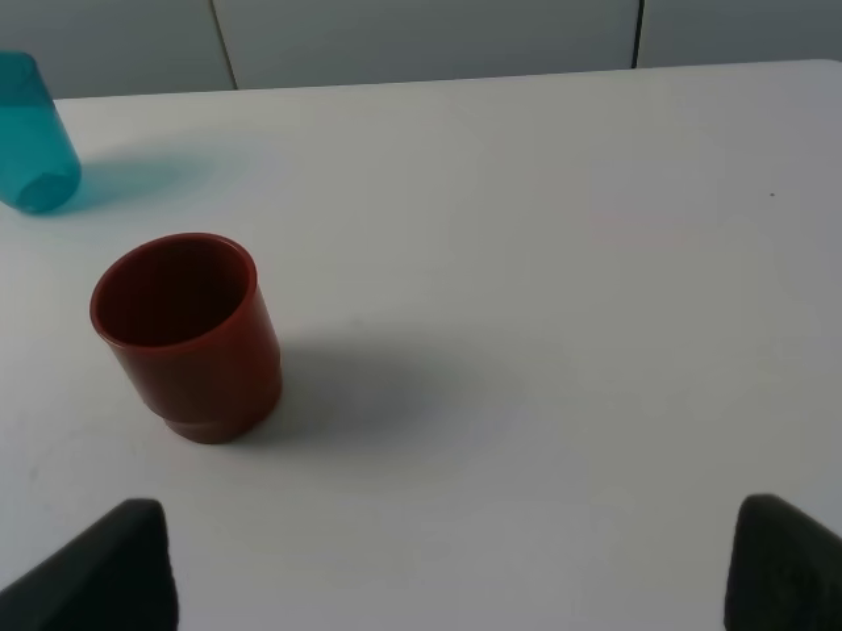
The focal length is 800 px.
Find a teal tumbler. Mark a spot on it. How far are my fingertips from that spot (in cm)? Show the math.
Where the fingertips would meet: at (440, 516), depth: about 12.0 cm
Teal tumbler: at (33, 132), depth: about 48.6 cm
Ahead = object depth - fingertip depth = 48.6 - 12.0 = 36.6 cm
Right of the fingertips: about -23.7 cm
Down from the fingertips: about -14.1 cm
Total distance = sqrt(ahead^2 + right^2 + down^2) = sqrt(36.6^2 + (-23.7)^2 + (-14.1)^2) = 45.8 cm
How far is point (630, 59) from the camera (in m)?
0.673
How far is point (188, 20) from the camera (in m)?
0.683
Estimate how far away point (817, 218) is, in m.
0.468
